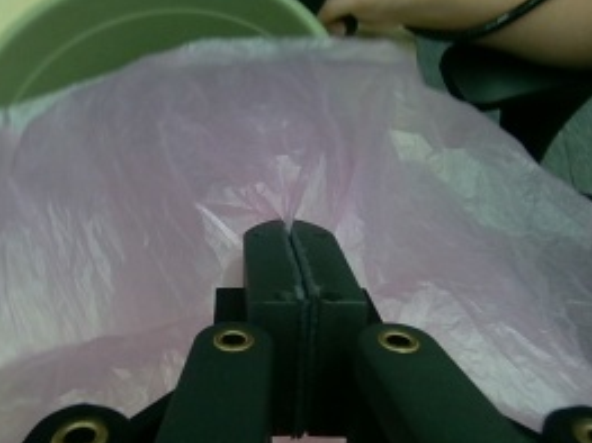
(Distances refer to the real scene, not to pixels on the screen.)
The vector from the spot at (82,70) to the spot at (232,387) has a length of 32.4 cm.
The camera sees the spot at (174,19) at a depth of 32.6 cm.
The distance between the lens and the spot at (300,7) is 29.0 cm.
